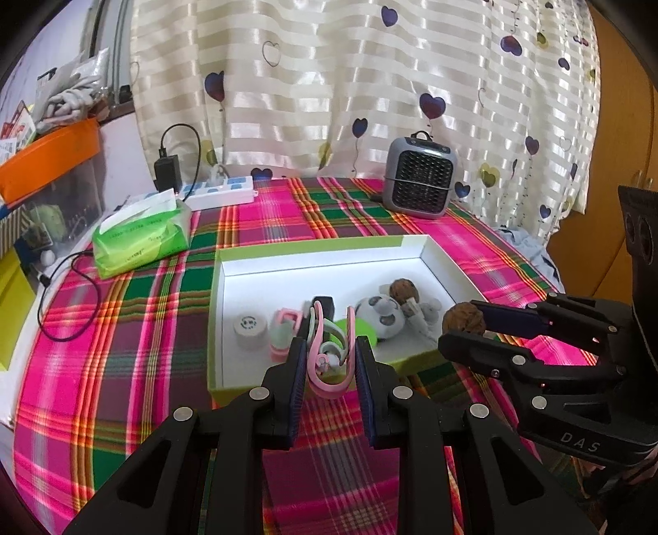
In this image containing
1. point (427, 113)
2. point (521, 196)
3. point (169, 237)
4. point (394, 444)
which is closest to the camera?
point (394, 444)

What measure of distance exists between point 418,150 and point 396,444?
0.389 m

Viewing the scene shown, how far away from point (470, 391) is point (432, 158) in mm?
332

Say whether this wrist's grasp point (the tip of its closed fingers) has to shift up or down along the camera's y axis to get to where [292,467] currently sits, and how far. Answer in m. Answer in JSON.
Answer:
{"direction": "down", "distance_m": 0.084}

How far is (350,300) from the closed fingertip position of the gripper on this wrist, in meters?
0.117

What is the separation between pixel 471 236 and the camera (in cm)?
39.3

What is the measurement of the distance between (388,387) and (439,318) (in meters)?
0.176

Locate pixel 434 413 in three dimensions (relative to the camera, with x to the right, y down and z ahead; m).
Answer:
(0.033, 0.042, 0.066)

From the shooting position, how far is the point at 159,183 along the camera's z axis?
0.338 metres

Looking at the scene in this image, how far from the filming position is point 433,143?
343mm

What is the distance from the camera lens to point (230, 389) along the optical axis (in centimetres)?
13.1

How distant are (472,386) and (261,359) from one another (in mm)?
178

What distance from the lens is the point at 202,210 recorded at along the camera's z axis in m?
0.376

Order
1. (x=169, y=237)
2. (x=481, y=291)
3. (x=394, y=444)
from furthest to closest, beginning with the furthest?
(x=481, y=291) → (x=169, y=237) → (x=394, y=444)

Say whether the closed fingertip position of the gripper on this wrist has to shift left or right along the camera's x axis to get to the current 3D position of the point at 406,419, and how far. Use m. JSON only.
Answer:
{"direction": "right", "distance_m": 0.024}

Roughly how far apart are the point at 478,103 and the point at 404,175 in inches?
12.96

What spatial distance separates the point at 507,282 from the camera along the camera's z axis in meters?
0.300

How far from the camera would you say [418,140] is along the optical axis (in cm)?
34.3

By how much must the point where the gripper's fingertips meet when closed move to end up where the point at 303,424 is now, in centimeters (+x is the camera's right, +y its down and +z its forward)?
(-1.7, 6.4, 2.1)

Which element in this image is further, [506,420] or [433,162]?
[433,162]

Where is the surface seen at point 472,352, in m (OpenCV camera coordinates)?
(0.073, 0.037, 0.111)

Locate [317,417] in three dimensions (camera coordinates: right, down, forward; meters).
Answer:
(-0.008, 0.095, 0.157)

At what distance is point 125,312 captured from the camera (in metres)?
0.198

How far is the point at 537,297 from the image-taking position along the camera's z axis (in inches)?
10.92

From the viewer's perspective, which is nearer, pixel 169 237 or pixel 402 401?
pixel 402 401

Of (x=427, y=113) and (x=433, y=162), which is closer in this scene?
(x=433, y=162)

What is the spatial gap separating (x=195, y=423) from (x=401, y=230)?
1.206 ft
